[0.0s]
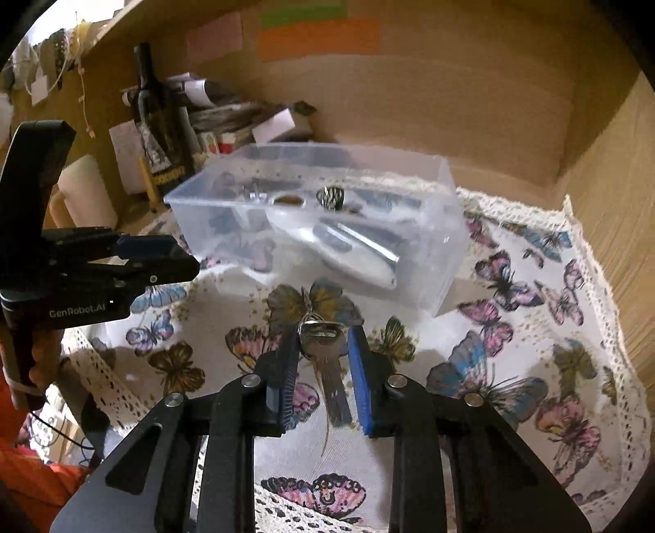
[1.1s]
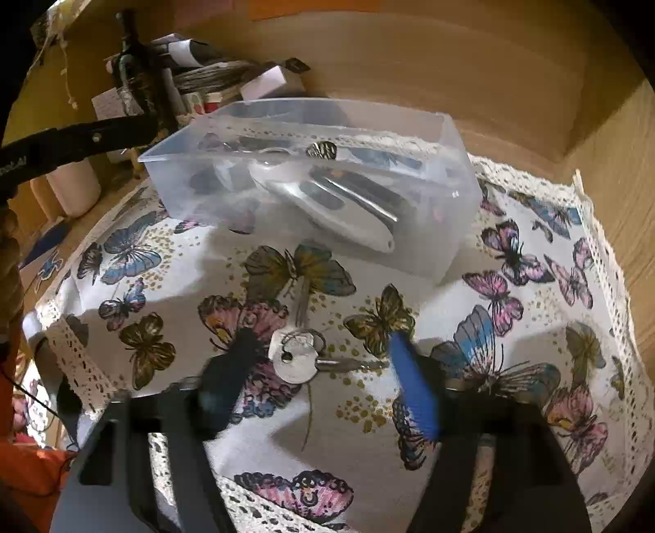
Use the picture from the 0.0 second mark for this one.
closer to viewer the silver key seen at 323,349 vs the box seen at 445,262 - the silver key
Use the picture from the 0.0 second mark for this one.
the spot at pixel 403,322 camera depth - 0.18 m
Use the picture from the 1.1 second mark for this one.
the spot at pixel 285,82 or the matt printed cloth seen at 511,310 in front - the matt printed cloth seen at 511,310
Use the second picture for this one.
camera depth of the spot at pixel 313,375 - 0.13 m
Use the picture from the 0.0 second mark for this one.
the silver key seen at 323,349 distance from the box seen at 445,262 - 0.10 m
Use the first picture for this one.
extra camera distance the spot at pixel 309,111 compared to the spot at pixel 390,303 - 0.17 m
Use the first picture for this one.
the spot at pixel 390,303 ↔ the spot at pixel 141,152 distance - 0.48 m
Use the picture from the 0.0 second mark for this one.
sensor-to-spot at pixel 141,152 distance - 0.34 m
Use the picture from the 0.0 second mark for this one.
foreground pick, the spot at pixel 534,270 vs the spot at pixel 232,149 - the spot at pixel 534,270
